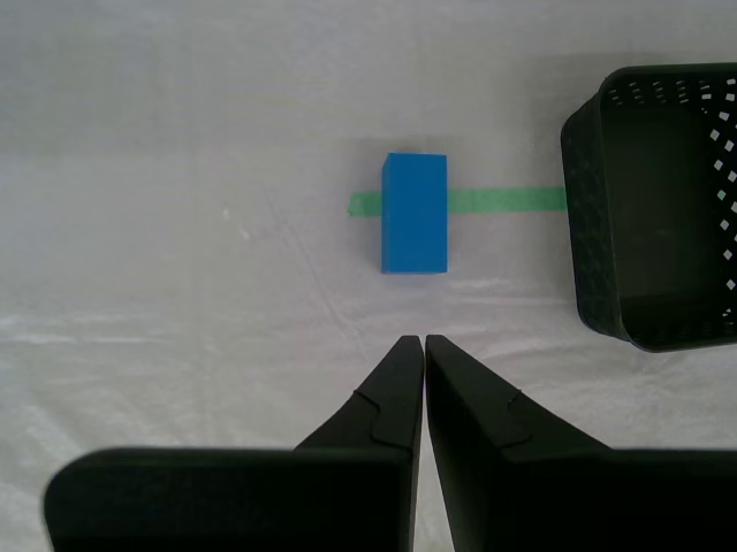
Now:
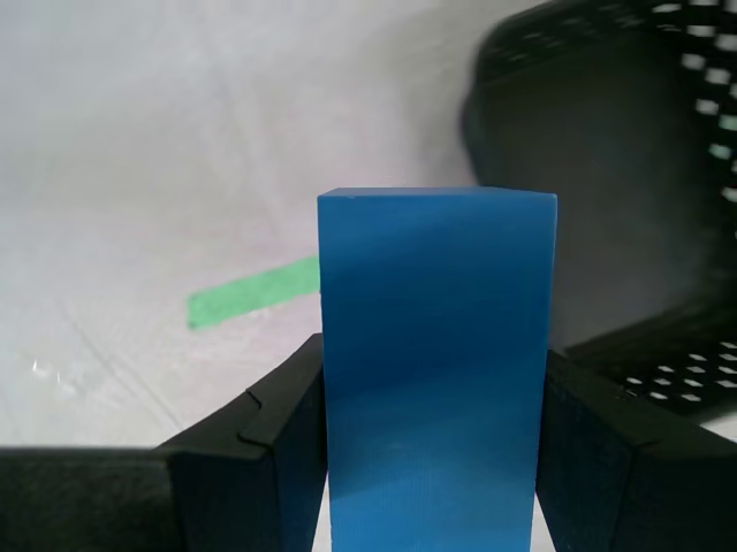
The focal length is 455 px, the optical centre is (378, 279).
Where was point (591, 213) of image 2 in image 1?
[634, 214]
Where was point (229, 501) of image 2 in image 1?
on the gripper
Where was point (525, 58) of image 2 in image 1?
[618, 100]
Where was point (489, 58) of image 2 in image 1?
[605, 88]
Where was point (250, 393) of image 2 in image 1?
on the gripper
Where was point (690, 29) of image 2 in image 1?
[720, 114]
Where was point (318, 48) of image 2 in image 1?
[485, 57]
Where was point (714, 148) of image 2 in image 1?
[720, 193]
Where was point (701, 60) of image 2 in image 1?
[718, 134]
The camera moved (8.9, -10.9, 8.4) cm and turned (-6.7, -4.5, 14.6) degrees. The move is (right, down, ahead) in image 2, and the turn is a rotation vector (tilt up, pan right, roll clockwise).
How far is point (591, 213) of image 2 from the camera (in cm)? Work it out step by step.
Match in image 1: (634, 214)
Lens distortion: small
Without the rotation = (634, 214) rotated by (6.7, 4.5, -14.6) degrees = (658, 81)
Parallax in y = 81 - 213 = -132 px
Pixels from centre = 81 - 279 = -198 px
Depth = (focal length · move down - pixels from centre · move ahead) / parallax = (455 · (-10.9) - (-198) · 8.4) / (-132) = (-4959.5 - (-1663.2)) / (-132) = -3296.3 / (-132) = 25.0 cm
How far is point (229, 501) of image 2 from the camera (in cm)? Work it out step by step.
Match in image 1: it moves with the camera, so can't triangulate
Estimated depth ≈ 4.6 cm
